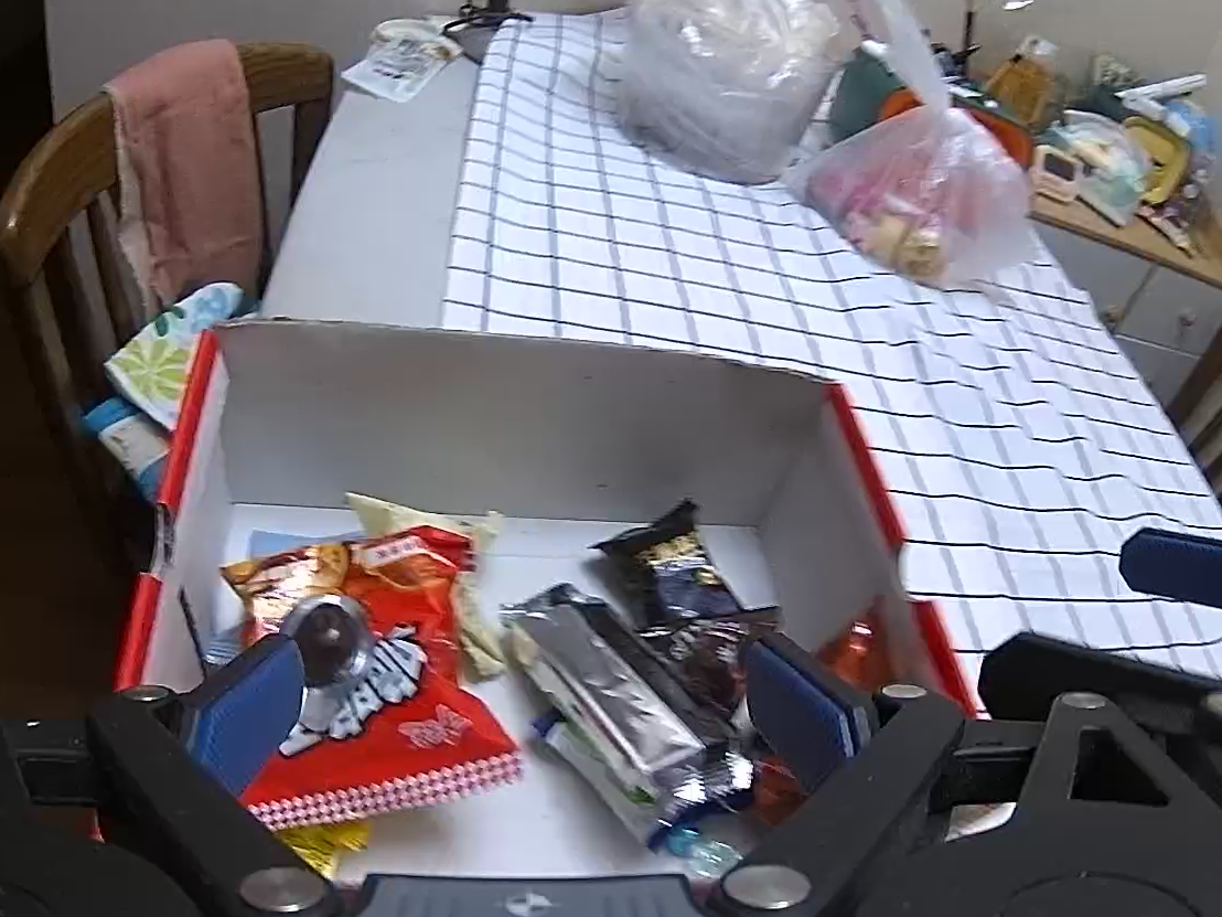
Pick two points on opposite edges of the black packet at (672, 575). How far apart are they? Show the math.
Real size ≈ 4.2 cm
Edges: (626, 598), (709, 557)
Apparent size = √((709 − 626)² + (598 − 557)²) = 93 px
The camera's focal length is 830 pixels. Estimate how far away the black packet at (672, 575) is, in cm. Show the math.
Distance from the camera = focal length × real size / apparent size = 830 × 4.2 / 93 = 37.5 cm
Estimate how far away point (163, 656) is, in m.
0.23
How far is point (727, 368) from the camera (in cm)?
35.0
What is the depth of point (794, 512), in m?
0.39
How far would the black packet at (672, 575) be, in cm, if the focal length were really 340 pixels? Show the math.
Distance from the camera = focal length × real size / apparent size = 340 × 4.2 / 93 = 15.4 cm
